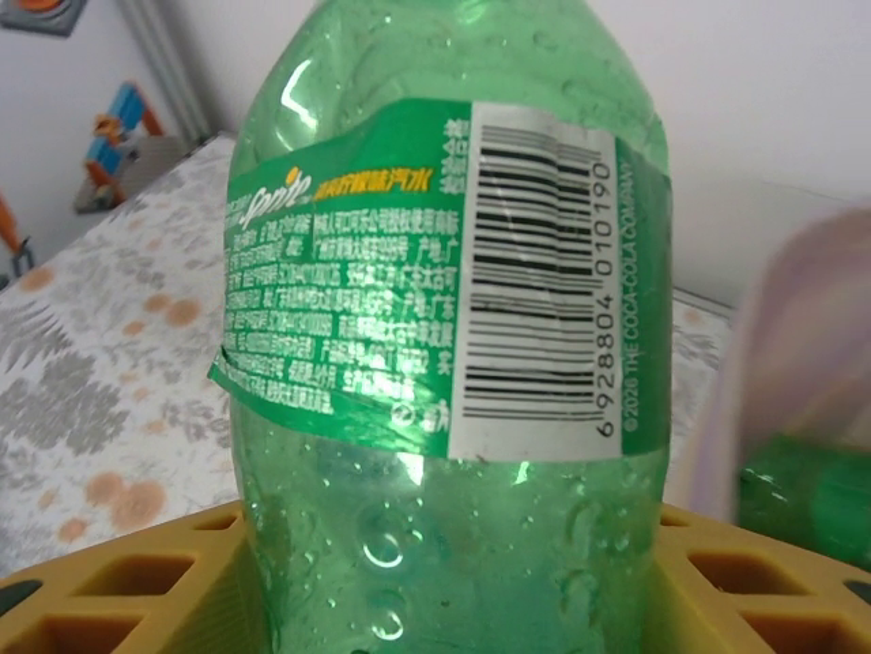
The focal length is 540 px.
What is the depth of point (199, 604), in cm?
6.2
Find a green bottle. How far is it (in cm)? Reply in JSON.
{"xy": [442, 364], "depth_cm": 5.3}
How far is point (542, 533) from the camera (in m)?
0.06
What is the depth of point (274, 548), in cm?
6.4
